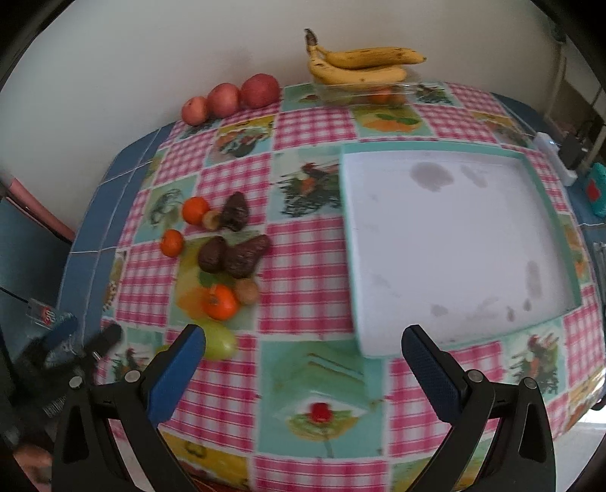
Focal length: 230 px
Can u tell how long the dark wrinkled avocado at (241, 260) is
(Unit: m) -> Roughly 0.05 meters.
